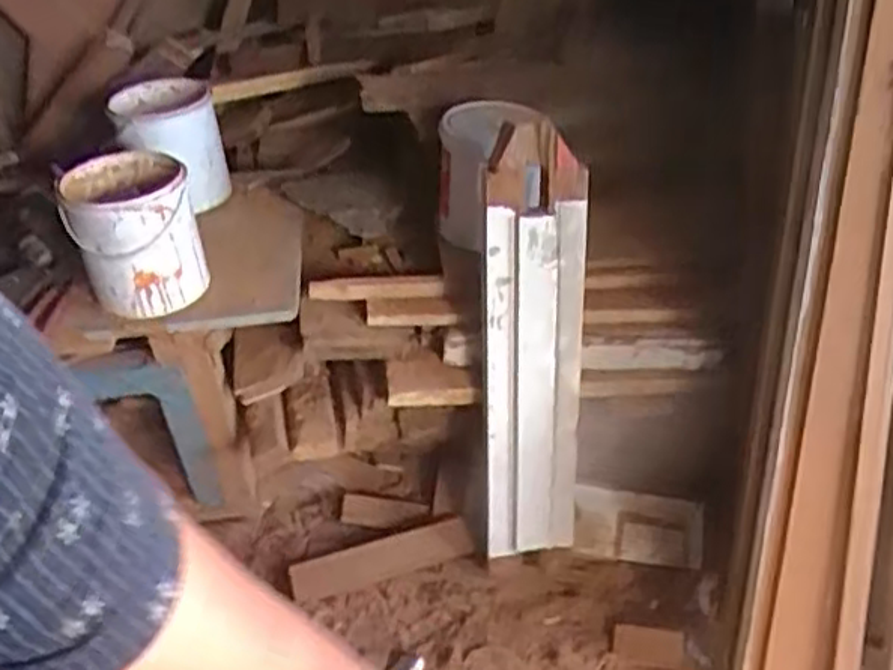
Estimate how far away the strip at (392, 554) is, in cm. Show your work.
Opposite edges: (290, 589), (469, 534)
Actual size ≈ 33.8 cm
Size in the image = √((469 - 290)² + (589 - 534)²) = 187 px
Focal length ≈ 900 px
Depth = focal length × actual size / size in the image = 900 × 33.8 / 187 = 162.7 cm
